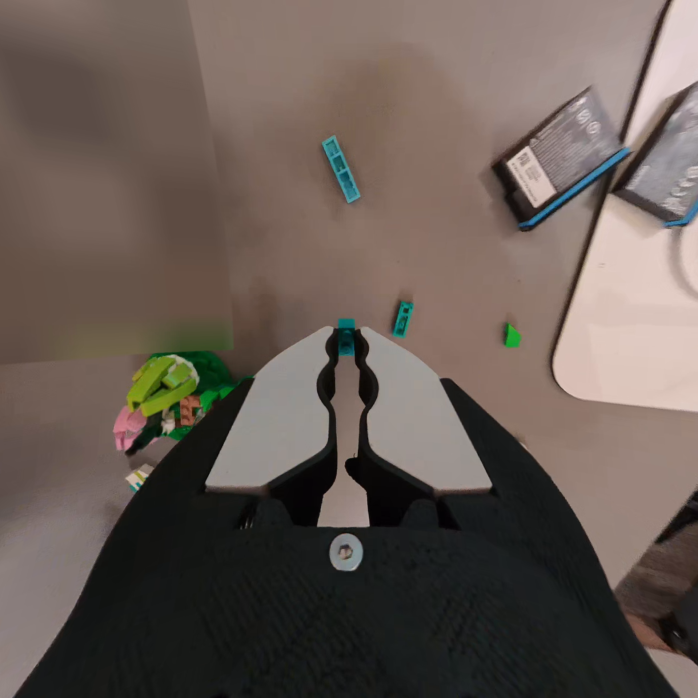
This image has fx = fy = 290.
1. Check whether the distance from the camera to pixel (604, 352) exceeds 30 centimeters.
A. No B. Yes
A
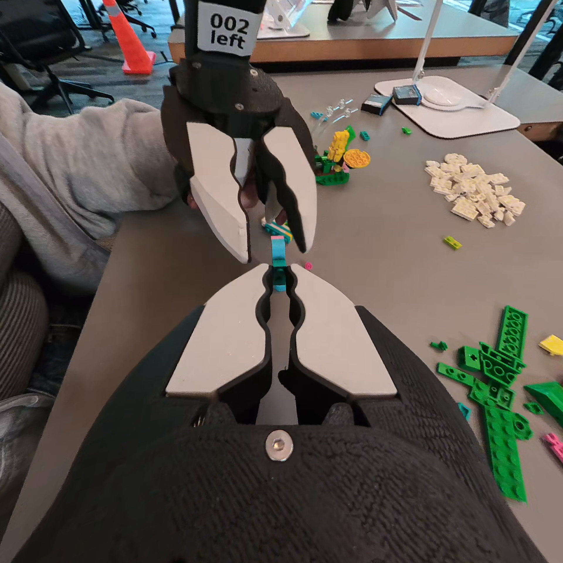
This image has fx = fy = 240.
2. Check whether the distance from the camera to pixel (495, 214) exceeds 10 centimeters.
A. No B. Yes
B
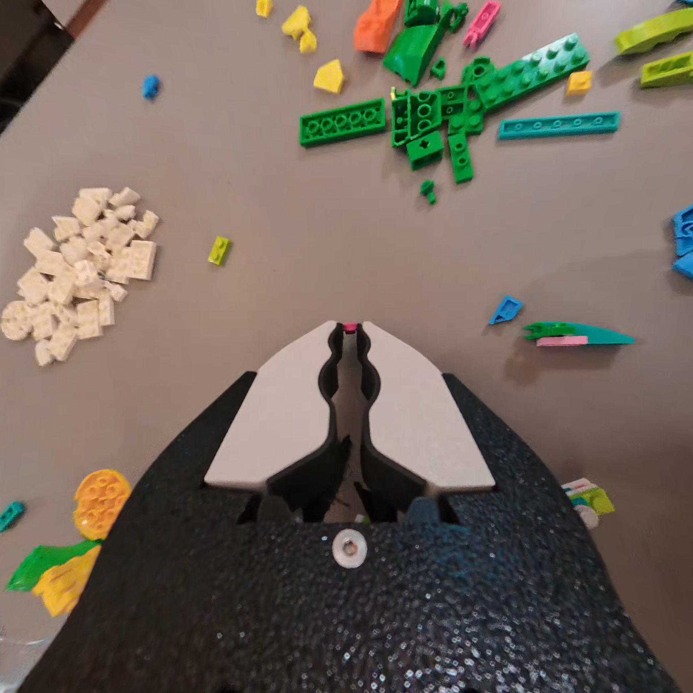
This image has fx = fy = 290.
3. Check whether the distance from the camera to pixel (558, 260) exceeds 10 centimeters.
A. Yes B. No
A
